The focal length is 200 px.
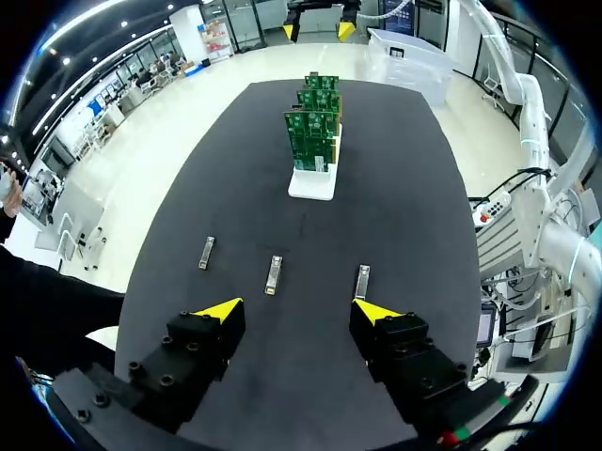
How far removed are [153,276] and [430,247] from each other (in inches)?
20.06

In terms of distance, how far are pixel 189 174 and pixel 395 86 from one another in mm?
764

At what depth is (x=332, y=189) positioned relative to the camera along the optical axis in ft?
1.118

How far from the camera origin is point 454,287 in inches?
9.48

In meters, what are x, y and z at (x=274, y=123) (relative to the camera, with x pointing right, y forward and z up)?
(-0.075, 0.469, 0.279)

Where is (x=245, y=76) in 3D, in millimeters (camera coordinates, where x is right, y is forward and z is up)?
(-1030, 2666, 2730)

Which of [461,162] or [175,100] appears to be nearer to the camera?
[461,162]

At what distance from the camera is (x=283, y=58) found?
297.3cm

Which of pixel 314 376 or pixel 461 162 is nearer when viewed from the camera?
pixel 314 376

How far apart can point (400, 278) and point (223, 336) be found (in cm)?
26.4

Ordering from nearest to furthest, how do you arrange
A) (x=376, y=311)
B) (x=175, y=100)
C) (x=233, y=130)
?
(x=376, y=311) → (x=233, y=130) → (x=175, y=100)

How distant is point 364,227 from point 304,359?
219mm

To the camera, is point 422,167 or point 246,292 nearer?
point 246,292

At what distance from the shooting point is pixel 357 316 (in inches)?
3.69

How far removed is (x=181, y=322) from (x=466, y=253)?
394mm

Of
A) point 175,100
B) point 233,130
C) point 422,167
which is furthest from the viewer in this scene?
point 175,100

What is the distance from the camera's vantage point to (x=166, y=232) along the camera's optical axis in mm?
346

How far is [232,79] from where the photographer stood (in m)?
2.705

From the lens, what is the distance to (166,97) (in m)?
3.162

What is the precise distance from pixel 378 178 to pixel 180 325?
1.220ft

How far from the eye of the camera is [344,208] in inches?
12.91

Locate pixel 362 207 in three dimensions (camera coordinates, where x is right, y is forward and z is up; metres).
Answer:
(0.102, 0.325, 0.037)

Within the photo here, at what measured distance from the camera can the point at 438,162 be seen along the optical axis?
359mm
